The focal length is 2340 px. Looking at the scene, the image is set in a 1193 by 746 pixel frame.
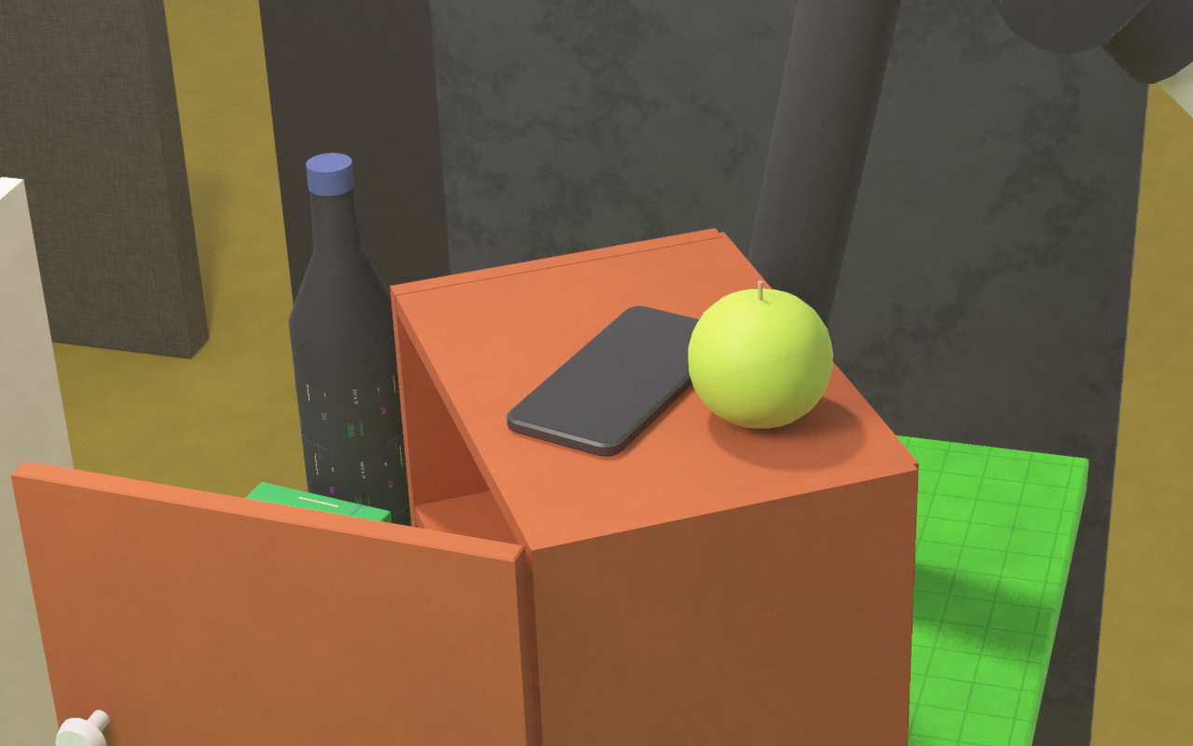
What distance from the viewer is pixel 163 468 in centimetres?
320.1

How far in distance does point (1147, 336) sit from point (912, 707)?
2.034 m

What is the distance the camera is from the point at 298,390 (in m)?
1.599

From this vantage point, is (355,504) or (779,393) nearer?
(779,393)

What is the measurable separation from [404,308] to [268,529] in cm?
22.2

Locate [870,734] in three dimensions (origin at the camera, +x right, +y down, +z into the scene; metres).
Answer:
(0.147, 0.194, 1.253)

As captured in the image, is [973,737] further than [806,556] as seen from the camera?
Yes

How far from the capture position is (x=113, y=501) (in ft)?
3.906

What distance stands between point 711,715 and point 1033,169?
0.746 meters

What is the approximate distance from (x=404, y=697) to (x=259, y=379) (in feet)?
7.394

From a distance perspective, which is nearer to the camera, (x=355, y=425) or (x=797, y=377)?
(x=797, y=377)

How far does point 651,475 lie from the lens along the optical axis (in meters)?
1.182

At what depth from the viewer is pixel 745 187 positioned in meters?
1.897

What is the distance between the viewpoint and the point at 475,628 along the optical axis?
3.773 ft

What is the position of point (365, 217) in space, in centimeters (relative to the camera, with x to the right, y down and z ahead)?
(-31.0, -20.9, 314.1)

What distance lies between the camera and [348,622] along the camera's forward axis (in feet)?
3.861

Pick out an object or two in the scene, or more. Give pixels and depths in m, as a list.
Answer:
- bottle (347,357): 1.562 m

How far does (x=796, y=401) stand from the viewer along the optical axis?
1187mm
